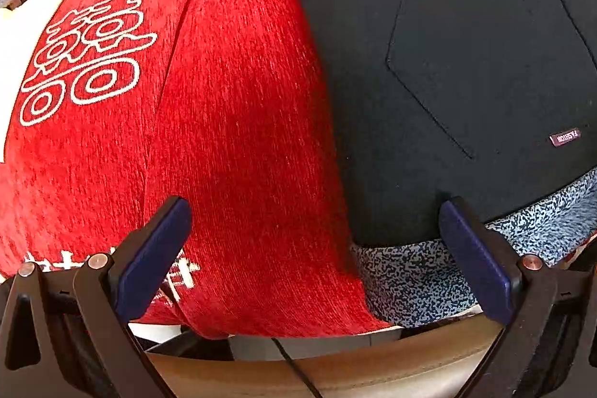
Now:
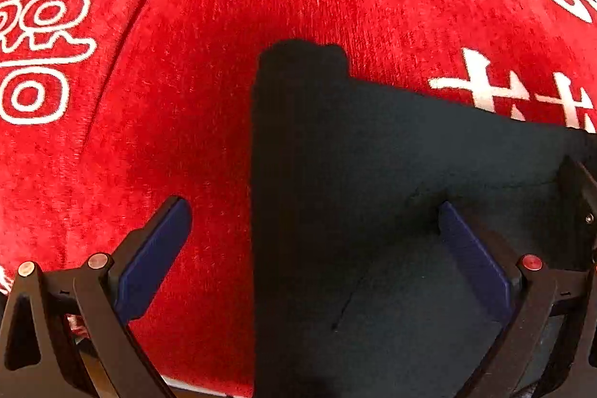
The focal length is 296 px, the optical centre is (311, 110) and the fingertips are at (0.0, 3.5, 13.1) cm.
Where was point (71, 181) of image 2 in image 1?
[149, 128]
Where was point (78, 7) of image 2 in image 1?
[135, 18]
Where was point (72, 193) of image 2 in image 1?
[151, 139]
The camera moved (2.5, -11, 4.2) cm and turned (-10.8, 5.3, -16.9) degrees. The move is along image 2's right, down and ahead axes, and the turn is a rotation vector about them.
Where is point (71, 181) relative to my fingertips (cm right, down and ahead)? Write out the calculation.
Match in image 1: (149, 128)
Lens distortion: too large to triangulate
Estimated depth: about 14.4 cm
Right of the camera: about -15.9 cm
Down from the camera: about 4.7 cm
From the fingertips = (right, down, depth) - fingertips = (-15.9, 4.7, 14.4) - (0.0, 3.5, 13.1) = (-15.9, 1.2, 1.3) cm
Between the fingers? no
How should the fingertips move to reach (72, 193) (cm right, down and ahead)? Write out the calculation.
Match in image 1: (151, 139)
Lens distortion: too large to triangulate
Estimated depth: about 14.2 cm
Right of the camera: about -15.7 cm
Down from the camera: about 5.5 cm
From the fingertips = (right, down, depth) - fingertips = (-15.7, 5.5, 14.2) - (0.0, 3.5, 13.1) = (-15.7, 2.0, 1.1) cm
Between the fingers? no
